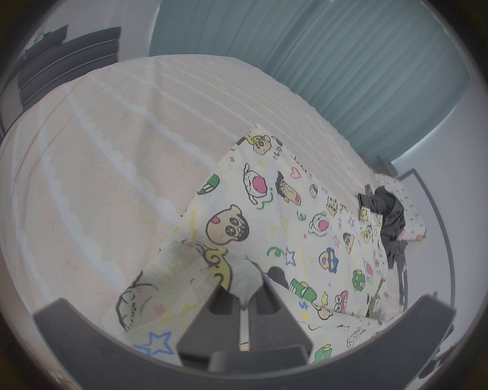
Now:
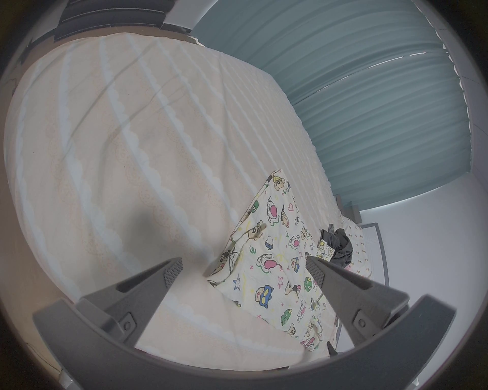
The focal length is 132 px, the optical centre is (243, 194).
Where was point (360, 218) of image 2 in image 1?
[395, 169]
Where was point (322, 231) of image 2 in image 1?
[359, 196]
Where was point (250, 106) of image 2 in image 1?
[202, 81]
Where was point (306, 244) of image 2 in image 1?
[342, 222]
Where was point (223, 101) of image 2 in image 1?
[154, 86]
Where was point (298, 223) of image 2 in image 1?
[317, 193]
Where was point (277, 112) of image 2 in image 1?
[248, 81]
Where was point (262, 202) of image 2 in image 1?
[228, 175]
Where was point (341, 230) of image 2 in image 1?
[382, 188]
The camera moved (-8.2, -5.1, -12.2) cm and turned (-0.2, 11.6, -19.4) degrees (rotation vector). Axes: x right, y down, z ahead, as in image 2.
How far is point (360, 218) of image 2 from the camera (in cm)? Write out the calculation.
In image 1: (395, 169)
Lens distortion: too large to triangulate
Depth by eye ≈ 141.7 cm
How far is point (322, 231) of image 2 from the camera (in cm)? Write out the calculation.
In image 1: (359, 196)
Lens distortion: too large to triangulate
Depth by eye ≈ 53.5 cm
